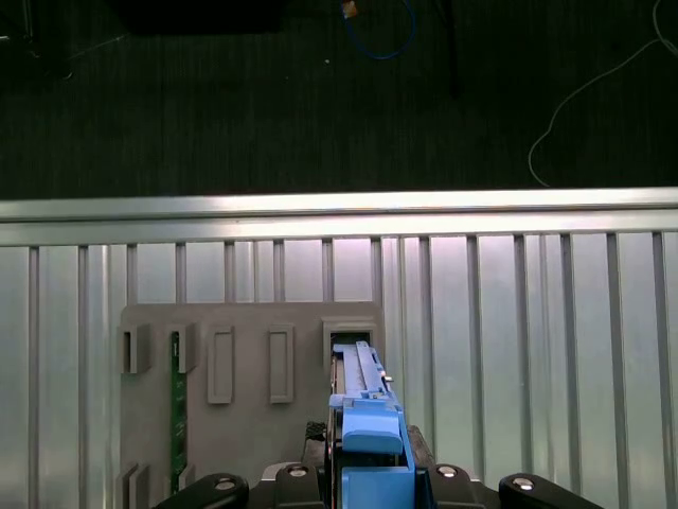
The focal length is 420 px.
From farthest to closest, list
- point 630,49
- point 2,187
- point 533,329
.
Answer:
point 630,49 → point 2,187 → point 533,329

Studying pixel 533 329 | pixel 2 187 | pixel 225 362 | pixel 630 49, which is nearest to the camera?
pixel 225 362

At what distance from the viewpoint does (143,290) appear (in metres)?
0.335

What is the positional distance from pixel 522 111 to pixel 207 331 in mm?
1177

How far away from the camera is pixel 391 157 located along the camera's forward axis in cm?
117.1

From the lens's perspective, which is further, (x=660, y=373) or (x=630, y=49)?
(x=630, y=49)

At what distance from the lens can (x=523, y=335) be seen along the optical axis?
344mm

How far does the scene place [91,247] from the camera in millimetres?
335

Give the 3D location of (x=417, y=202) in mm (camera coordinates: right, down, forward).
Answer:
(64, -48, 345)

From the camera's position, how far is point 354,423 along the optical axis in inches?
4.96

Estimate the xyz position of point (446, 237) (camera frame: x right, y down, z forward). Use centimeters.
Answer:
(8.8, -1.9, 34.6)

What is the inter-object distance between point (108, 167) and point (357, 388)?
1.209 metres

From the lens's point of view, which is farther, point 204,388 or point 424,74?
point 424,74

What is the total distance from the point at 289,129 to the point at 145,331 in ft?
3.099

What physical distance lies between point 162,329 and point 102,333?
0.054 m

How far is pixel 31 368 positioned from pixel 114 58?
111.6 cm

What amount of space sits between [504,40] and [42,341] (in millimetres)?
1329

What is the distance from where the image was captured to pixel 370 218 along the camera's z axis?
1.128 ft

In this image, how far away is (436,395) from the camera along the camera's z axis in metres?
0.340

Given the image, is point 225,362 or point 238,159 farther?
point 238,159

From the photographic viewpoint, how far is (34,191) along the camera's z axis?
1.143m

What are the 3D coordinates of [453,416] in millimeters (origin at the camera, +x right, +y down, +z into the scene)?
(93, 127, 340)

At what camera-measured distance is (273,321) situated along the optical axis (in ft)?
1.073
